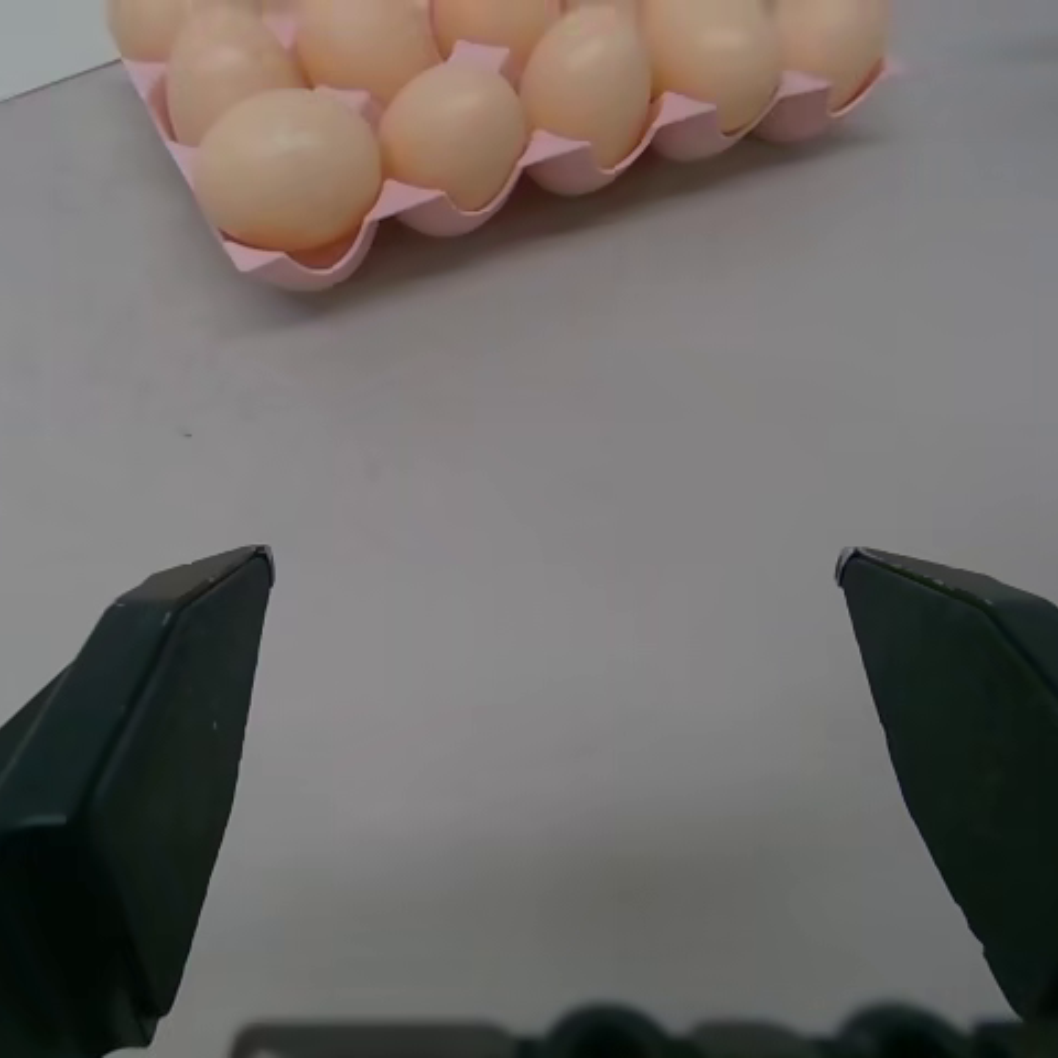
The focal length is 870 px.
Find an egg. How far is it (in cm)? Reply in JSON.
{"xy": [289, 159], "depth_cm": 22.1}
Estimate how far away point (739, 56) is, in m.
0.241
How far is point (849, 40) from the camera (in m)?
0.262
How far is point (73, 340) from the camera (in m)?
0.237
